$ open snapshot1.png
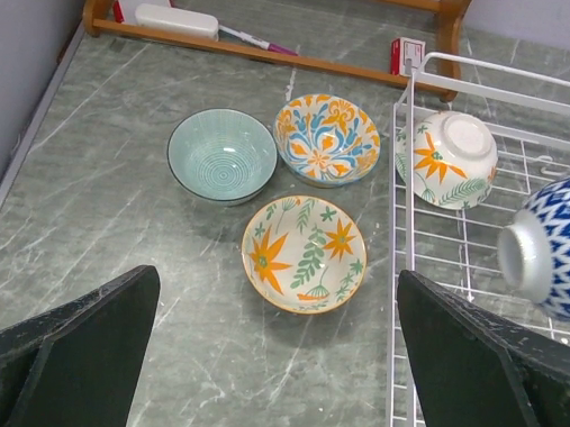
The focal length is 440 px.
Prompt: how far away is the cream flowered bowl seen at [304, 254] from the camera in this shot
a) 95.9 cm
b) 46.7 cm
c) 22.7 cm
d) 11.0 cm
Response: b

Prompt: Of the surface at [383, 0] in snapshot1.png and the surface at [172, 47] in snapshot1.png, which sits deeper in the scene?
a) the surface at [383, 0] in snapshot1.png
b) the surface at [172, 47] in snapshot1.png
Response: a

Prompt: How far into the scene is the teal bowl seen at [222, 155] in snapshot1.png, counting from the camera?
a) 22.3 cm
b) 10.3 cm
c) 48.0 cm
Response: c

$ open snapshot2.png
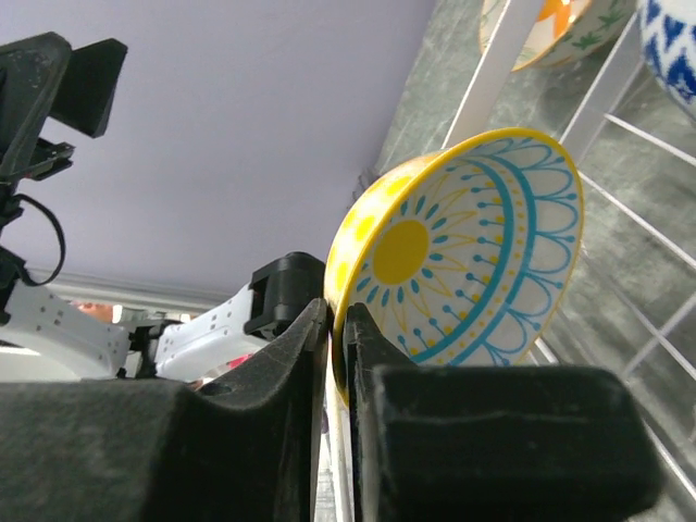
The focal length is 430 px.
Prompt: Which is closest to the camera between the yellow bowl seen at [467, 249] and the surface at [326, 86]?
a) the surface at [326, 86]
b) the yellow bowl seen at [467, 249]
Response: b

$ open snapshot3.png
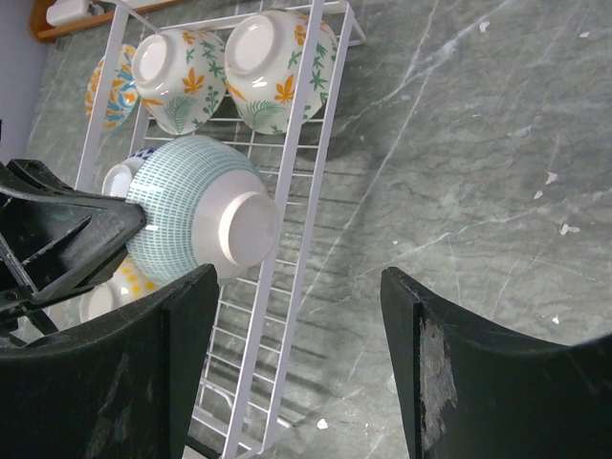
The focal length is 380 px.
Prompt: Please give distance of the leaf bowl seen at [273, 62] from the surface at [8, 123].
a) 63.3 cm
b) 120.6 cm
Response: a

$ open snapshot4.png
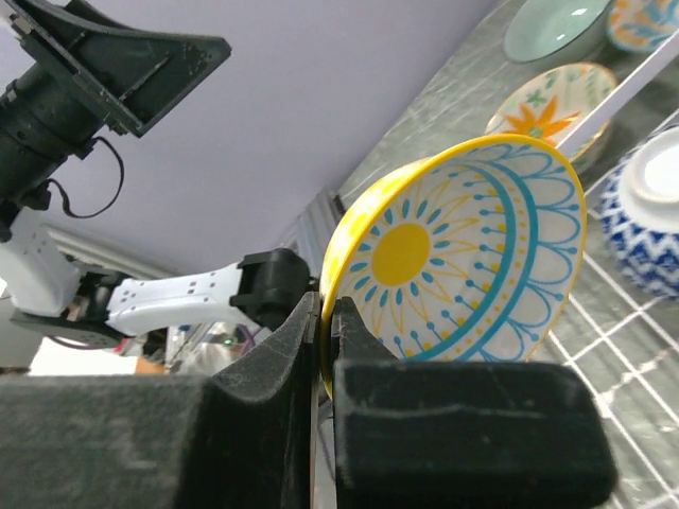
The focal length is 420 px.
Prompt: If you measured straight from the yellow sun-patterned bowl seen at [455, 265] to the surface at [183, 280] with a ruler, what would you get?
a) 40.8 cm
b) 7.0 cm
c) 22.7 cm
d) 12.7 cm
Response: a

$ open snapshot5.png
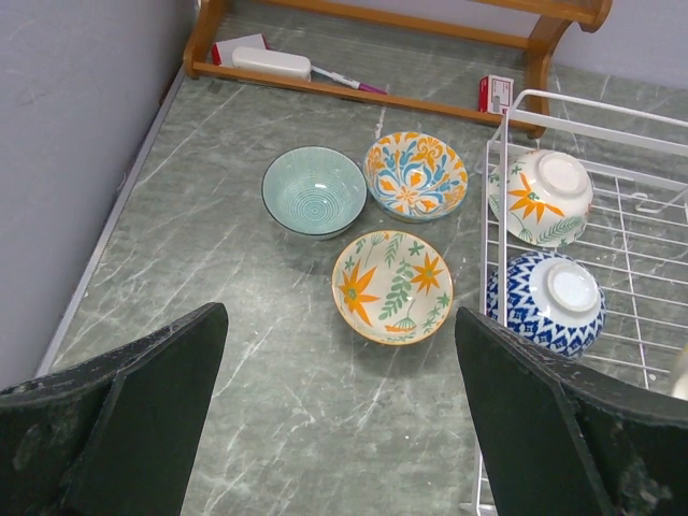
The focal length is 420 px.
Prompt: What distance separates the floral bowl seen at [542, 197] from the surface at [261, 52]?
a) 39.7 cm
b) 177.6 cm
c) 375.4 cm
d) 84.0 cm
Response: a

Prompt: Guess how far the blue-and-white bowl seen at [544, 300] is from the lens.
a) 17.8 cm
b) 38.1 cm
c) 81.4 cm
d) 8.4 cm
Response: b

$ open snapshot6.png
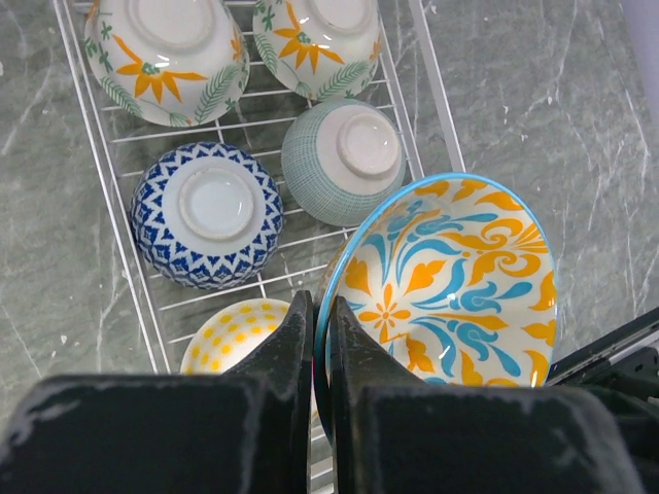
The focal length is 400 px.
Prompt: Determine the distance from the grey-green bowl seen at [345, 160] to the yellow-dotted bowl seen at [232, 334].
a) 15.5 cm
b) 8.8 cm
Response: a

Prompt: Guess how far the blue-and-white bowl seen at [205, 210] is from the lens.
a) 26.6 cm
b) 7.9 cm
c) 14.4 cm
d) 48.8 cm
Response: a

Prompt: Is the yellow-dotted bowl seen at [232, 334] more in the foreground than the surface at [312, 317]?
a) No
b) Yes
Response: a

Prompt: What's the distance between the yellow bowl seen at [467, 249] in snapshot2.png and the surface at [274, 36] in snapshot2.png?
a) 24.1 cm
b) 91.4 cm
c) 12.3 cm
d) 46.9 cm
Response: d

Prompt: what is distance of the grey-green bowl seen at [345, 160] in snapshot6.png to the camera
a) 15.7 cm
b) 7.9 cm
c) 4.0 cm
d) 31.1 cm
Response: d

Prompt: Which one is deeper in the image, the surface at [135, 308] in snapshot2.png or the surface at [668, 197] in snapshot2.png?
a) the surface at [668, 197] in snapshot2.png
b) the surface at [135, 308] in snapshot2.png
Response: b

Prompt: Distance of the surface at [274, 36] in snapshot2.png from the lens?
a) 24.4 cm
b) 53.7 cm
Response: b

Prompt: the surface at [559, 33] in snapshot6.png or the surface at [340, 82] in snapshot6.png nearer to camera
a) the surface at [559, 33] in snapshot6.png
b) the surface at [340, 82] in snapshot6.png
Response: b

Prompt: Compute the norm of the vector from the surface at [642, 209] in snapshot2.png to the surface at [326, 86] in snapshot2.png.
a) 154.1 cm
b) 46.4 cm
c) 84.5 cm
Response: b

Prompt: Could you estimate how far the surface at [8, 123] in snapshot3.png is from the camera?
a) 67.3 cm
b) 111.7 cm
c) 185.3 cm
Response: a

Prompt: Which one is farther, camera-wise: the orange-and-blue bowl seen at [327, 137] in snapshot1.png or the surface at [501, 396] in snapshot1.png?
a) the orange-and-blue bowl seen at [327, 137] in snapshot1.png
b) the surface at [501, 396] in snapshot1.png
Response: a

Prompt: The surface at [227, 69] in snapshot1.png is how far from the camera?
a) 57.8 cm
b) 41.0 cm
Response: a

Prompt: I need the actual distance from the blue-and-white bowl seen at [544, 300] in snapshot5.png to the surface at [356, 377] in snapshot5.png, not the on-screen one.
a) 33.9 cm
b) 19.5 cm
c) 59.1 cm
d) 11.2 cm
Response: b

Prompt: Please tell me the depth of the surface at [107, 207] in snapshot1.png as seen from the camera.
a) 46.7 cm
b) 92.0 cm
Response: a

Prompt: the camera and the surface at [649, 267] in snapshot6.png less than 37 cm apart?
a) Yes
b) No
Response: b

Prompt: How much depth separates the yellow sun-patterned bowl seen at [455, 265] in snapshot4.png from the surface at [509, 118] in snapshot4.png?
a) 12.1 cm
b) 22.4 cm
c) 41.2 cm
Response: b

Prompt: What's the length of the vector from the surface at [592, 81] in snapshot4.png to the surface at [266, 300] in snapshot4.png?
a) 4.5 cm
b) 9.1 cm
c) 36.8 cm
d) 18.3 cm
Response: c

